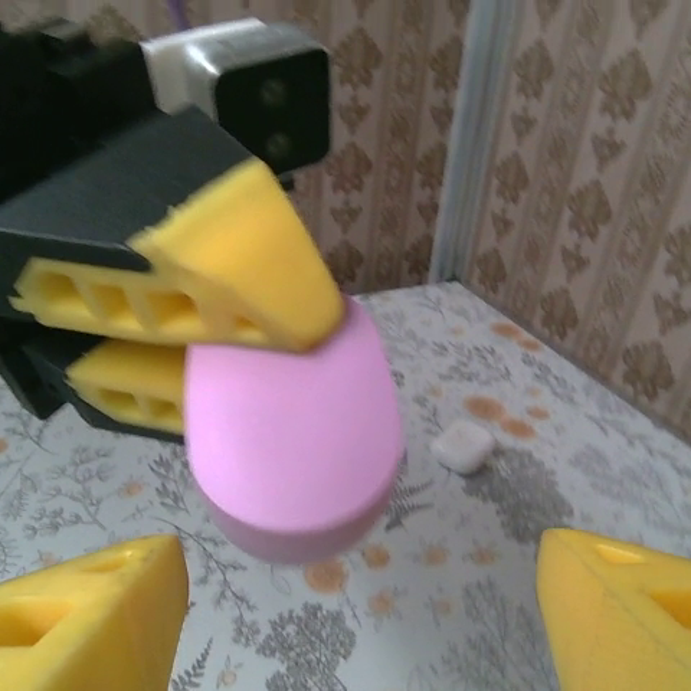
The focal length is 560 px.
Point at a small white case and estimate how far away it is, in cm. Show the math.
Position in the image: (464, 445)
Endpoints: (442, 434), (485, 459)
Span in pixels = sqrt((485 - 442)^2 + (459 - 434)^2) = 50 px
Real span: about 4.3 cm
Depth = focal length * real span / span in pixels = 560 * 4.3 / 50 = 48.2 cm
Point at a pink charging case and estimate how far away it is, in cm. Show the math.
Position in the image: (295, 442)
Endpoints: (194, 471), (397, 409)
Span in pixels = sqrt((397 - 194)^2 + (471 - 409)^2) = 212 px
Real span: about 3.7 cm
Depth = focal length * real span / span in pixels = 560 * 3.7 / 212 = 9.8 cm
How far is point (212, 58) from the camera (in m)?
0.161
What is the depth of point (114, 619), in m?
0.068
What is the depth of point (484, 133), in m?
0.788
